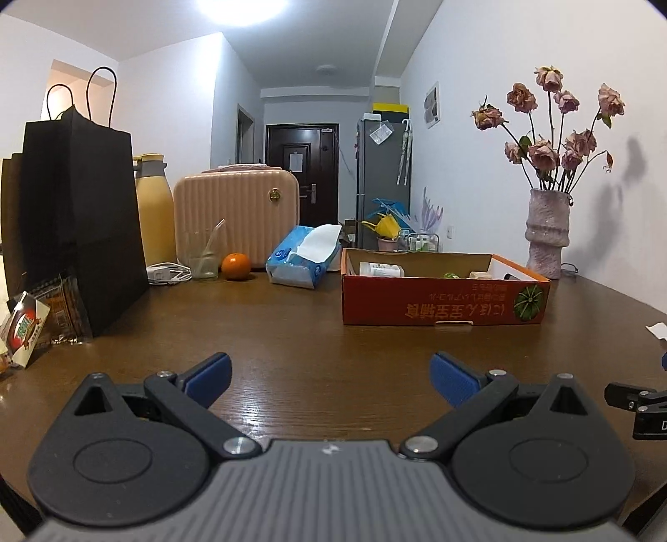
From the viewpoint of this photo, the spot at (x=125, y=359) is 30.2 centimeters away.
The distance from the spot at (x=114, y=331) to the spot at (x=173, y=136) is 290.9 centimeters.
In camera coordinates, the spot at (x=173, y=136) has a depth of 255.0 centimeters.
In this photo, of the spot at (x=255, y=296) and the spot at (x=114, y=331), the more distant one is the spot at (x=255, y=296).
The z-distance from the camera to the spot at (x=331, y=321) is 44.3 centimeters.
The camera sees the spot at (x=285, y=178) at a depth of 67.2 centimeters.
From the lens, the spot at (x=395, y=216) is about 285.6 centimeters away.
The distance from the spot at (x=255, y=296) to the spot at (x=395, y=216) is 250.4 centimeters.
